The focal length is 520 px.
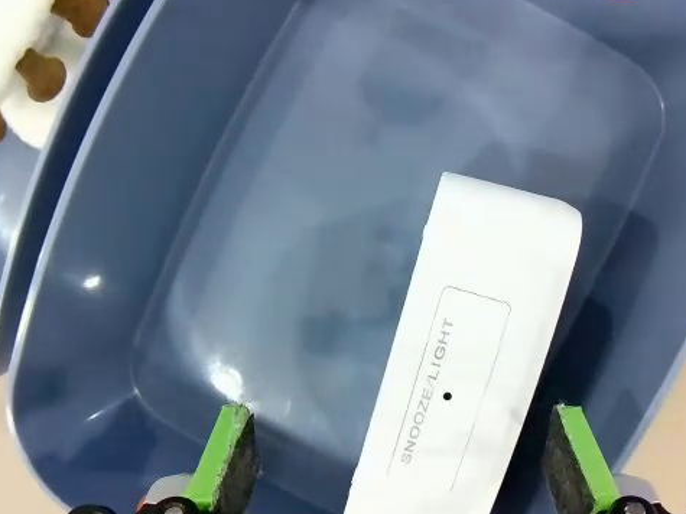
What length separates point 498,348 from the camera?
0.149 meters

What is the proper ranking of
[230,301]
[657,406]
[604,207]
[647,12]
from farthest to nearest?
[230,301], [604,207], [647,12], [657,406]

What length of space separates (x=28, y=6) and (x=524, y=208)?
0.200 m

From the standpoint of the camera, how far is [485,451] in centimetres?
15.0

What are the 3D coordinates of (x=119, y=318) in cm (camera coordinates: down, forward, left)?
(2.7, 22.3, 10.2)

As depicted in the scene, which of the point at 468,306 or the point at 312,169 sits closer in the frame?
the point at 468,306

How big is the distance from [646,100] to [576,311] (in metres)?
0.106

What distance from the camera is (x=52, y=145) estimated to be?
0.510ft

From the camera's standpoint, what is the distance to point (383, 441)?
15.6 centimetres

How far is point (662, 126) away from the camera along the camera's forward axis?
0.208 meters

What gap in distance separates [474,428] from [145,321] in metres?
0.169

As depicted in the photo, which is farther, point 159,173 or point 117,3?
point 159,173

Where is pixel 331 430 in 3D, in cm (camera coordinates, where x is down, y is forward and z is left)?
(8.2, 23.7, 0.6)

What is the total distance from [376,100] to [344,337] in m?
0.107

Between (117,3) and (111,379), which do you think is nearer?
(117,3)

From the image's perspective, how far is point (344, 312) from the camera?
234 mm

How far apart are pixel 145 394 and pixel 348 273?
0.400ft

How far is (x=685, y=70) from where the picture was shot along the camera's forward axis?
178mm

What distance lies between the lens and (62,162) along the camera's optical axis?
0.540ft

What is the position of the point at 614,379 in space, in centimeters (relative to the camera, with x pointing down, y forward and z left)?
(4.2, 16.1, -9.4)

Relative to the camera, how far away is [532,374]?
0.483 ft

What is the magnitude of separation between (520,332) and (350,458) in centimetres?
12.5

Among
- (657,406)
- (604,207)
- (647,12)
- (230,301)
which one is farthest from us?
(230,301)
